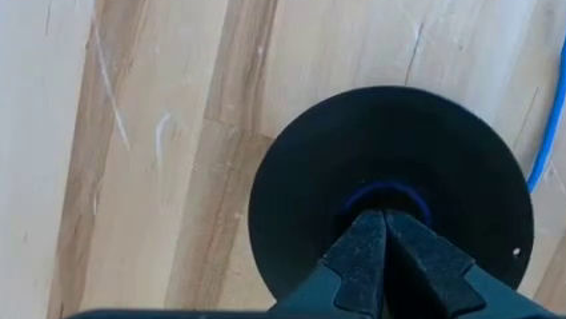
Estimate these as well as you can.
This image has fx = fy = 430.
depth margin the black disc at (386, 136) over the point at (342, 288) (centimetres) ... 4.9
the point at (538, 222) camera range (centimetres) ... 11.9
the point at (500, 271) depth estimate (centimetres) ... 11.5
